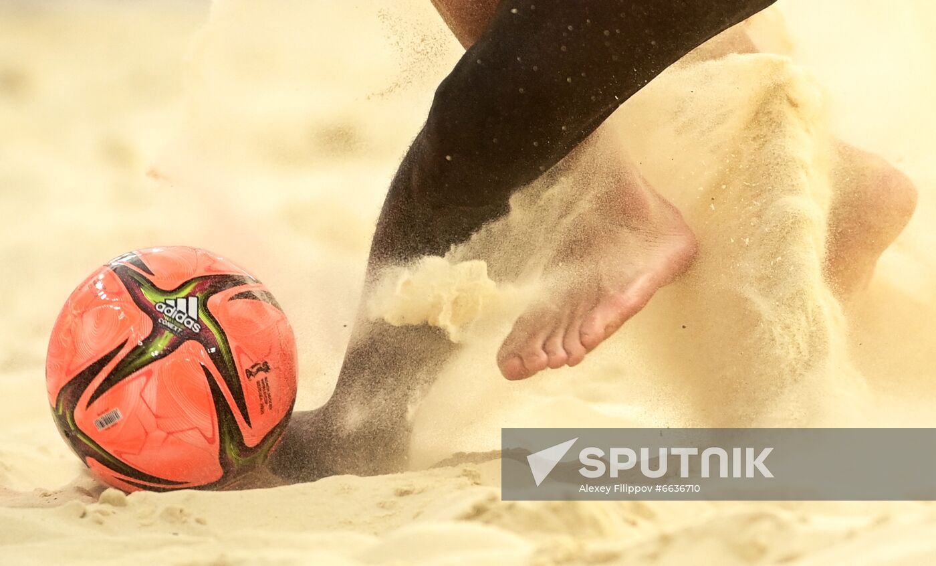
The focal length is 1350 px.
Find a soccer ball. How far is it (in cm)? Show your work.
Pixel: (171, 371)
Endpoints: (46, 373), (295, 369)
Apparent size = √((295 - 46)² + (373 - 369)²) = 249 px
Real size ≈ 22.0 cm
Depth = focal length · real size / apparent size = 1350 · 22.0 / 249 = 119.3 cm
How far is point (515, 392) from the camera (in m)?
1.41
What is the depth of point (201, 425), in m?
1.18
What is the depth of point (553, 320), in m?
1.30
